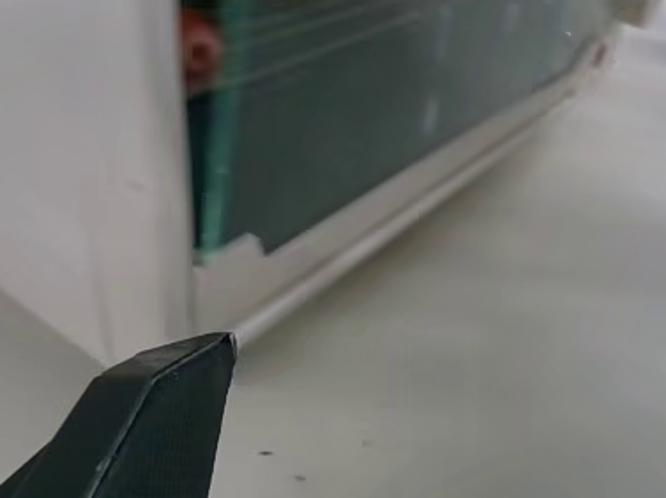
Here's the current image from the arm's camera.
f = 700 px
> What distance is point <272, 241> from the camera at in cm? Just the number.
18.8
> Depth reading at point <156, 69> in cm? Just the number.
13.4
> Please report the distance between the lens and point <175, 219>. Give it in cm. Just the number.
15.7
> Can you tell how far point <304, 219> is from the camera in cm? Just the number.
19.7
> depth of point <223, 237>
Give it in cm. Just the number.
17.1
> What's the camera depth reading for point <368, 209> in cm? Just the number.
22.1
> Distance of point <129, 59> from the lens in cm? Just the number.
13.3
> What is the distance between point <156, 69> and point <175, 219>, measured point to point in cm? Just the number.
3.5
